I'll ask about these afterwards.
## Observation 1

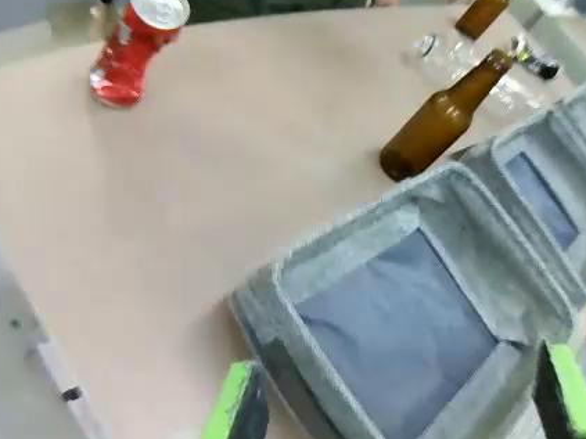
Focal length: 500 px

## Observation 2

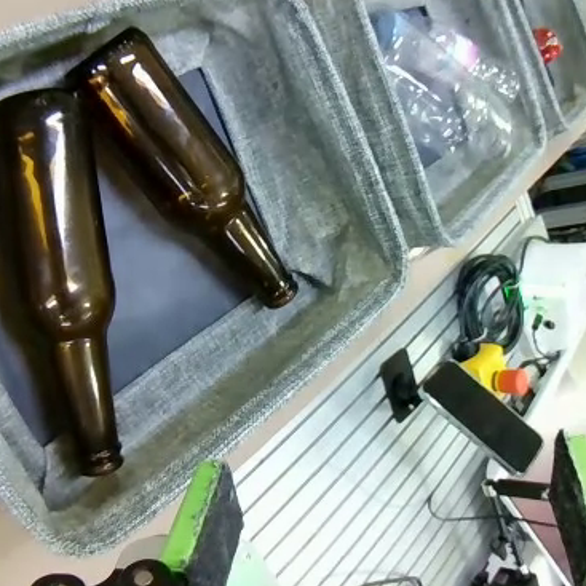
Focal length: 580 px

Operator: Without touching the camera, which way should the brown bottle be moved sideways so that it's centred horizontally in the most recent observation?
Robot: Right.
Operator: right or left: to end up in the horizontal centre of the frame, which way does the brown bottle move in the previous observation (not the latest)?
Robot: Left.
